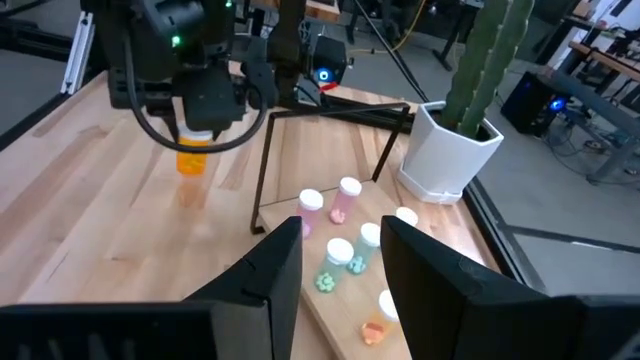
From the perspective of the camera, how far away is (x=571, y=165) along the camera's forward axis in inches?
115.67

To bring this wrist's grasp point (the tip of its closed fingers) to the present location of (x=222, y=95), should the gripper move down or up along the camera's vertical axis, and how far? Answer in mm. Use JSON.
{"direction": "up", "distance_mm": 101}

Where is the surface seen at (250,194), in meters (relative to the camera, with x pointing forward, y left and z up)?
(0.483, 0.099, -0.025)

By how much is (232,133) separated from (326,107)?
0.225 metres

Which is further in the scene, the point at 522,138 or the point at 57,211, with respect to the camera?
the point at 522,138

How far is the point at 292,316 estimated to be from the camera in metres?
0.083

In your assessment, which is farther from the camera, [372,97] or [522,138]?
[522,138]

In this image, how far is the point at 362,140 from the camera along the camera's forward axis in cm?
68.4

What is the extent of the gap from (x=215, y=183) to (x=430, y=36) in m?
4.547

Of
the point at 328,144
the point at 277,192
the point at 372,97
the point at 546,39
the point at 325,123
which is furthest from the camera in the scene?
the point at 546,39

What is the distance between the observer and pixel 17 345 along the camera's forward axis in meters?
0.035

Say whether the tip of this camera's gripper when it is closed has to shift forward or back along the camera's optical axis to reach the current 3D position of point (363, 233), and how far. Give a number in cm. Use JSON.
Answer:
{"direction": "forward", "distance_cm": 22.1}

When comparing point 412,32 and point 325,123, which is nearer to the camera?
point 325,123

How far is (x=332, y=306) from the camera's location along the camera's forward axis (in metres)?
0.328

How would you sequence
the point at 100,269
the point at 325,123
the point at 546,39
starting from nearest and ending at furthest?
1. the point at 100,269
2. the point at 325,123
3. the point at 546,39

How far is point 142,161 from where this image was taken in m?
0.479

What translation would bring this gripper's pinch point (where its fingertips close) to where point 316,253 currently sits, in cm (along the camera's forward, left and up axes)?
(26.4, 1.1, -6.9)

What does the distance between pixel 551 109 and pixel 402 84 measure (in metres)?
1.386

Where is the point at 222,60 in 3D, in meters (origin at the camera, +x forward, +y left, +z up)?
(0.332, 0.097, 0.120)

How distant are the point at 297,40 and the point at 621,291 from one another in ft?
7.592

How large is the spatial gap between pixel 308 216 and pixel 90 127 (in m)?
0.395

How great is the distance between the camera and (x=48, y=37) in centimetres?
64.3

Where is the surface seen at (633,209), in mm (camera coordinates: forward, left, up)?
(2571, -2535, -256)

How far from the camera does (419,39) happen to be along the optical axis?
171.68 inches

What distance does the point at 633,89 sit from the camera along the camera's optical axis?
2911 mm

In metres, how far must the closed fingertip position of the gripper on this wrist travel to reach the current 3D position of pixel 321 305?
0.243

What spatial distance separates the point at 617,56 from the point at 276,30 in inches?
142.06
